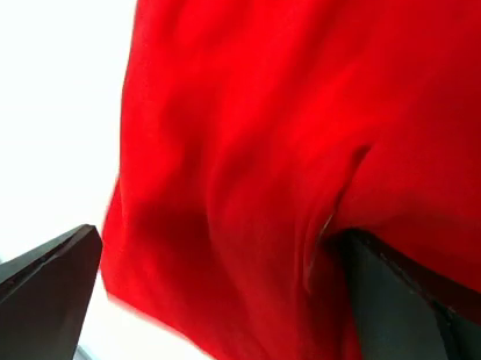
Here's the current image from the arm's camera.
**Question:** Say whether the arm needs to shift left or right to align with the red cloth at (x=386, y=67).
**Answer:** The answer is right.

